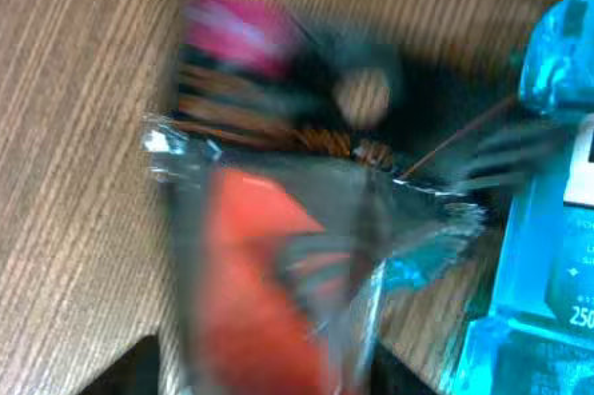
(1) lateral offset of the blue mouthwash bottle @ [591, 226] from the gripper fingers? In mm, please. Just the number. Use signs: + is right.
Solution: 84
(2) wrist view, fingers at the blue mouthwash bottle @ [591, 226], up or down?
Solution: up
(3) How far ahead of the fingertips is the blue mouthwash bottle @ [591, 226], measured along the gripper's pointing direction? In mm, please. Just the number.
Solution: 24
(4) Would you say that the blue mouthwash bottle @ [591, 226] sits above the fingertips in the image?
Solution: yes
